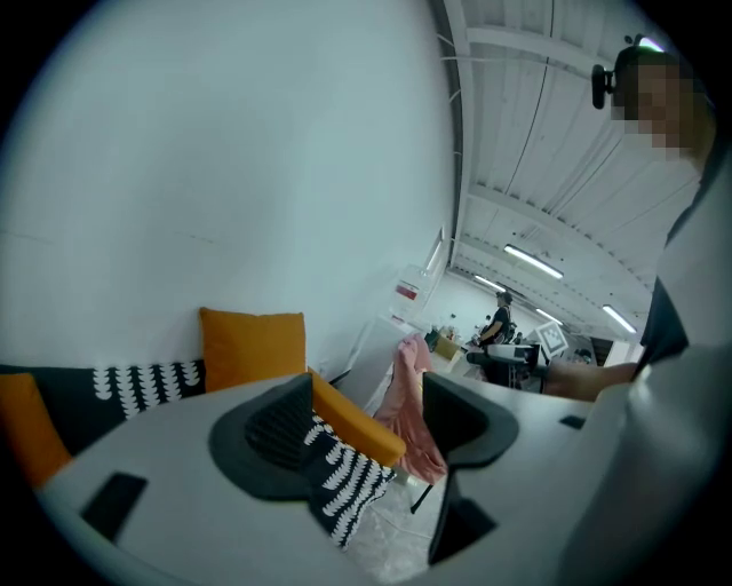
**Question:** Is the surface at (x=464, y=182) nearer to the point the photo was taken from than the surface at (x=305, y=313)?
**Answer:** no

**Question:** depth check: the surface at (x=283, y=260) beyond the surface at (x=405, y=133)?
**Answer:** no

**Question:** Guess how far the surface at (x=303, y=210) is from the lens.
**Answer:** about 513mm

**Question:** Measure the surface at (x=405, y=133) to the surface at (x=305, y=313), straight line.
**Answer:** about 1059mm

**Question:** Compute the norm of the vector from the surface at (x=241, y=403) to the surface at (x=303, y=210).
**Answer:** about 581mm

